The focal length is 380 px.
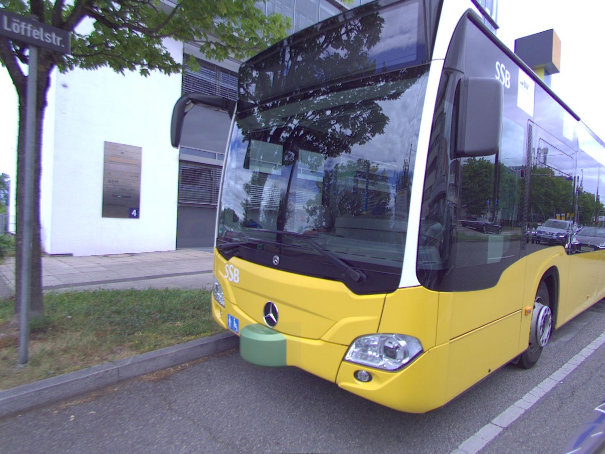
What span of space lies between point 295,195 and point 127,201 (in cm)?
771

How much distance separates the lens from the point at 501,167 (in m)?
2.81

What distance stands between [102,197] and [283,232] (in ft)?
28.7

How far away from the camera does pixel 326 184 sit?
5.07m

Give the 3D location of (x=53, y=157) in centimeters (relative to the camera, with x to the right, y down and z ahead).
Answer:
(-623, -167, 944)

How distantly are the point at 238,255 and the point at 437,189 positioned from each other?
1.98 m

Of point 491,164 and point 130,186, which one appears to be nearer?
point 491,164

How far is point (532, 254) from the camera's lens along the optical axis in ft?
11.4

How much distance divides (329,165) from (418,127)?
272cm

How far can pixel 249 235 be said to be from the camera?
3425 millimetres

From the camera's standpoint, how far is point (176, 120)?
12.2 ft

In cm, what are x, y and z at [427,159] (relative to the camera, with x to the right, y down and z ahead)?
(77, -40, 231)

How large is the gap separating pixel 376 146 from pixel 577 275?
10.1ft

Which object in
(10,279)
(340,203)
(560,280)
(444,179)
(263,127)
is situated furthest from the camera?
(10,279)

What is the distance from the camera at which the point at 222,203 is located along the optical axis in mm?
3884

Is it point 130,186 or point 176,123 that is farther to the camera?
point 130,186

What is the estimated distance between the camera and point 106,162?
1023cm

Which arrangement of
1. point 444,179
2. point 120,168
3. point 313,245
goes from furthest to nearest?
point 120,168 > point 313,245 > point 444,179

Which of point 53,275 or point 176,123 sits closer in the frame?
point 176,123

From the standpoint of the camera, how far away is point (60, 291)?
17.9 ft

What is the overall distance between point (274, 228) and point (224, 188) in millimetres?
1086

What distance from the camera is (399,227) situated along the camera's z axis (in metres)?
2.38

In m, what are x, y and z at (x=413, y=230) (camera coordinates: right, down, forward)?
(0.66, 0.02, 2.22)
